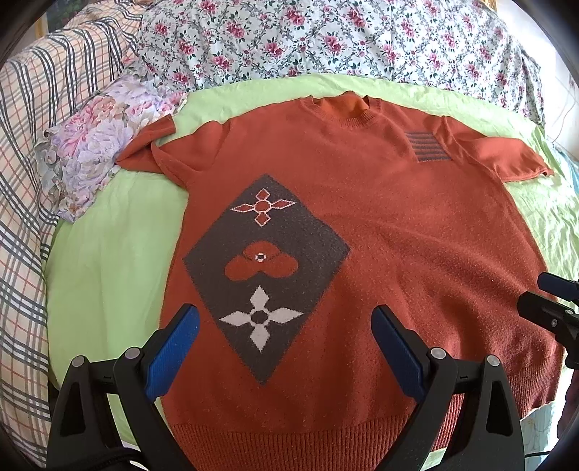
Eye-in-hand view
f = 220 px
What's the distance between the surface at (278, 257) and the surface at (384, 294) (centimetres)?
11.3 centimetres
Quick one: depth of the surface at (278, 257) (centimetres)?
23.1 centimetres
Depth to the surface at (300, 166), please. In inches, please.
12.0 inches
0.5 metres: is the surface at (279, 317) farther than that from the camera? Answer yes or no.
No
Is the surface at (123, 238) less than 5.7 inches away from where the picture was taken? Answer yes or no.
No
